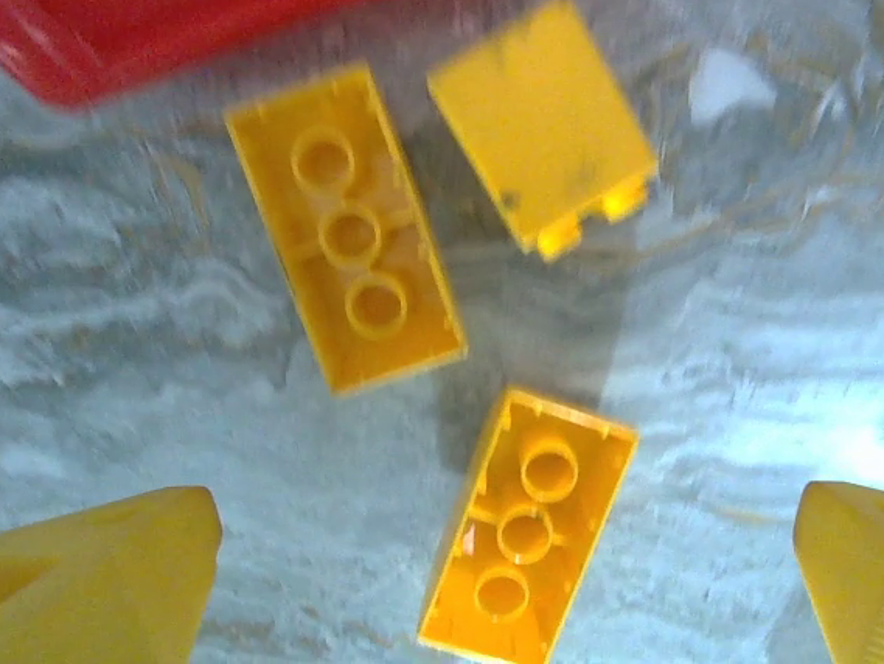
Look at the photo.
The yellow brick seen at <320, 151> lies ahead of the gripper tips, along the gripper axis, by 0.060 meters.
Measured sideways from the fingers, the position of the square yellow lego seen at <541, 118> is 0.007 meters to the right.
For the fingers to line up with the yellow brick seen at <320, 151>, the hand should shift 0.039 meters to the left.
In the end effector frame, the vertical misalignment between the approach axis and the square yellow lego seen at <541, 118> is 0.051 meters up.
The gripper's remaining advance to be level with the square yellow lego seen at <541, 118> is 0.052 meters.
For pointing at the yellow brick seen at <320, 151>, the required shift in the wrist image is up.
